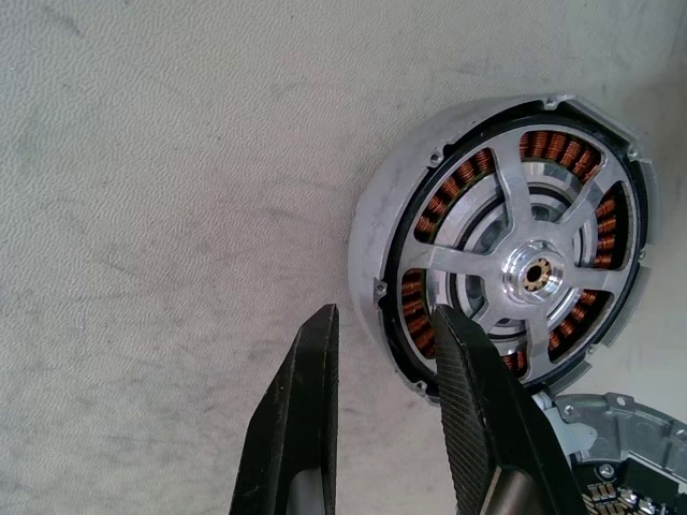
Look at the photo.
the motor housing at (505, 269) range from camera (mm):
129
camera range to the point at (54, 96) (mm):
99
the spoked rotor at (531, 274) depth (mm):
133
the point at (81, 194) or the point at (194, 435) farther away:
point at (194, 435)
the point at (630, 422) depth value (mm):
125
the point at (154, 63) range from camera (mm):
106
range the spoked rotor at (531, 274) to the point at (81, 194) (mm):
131
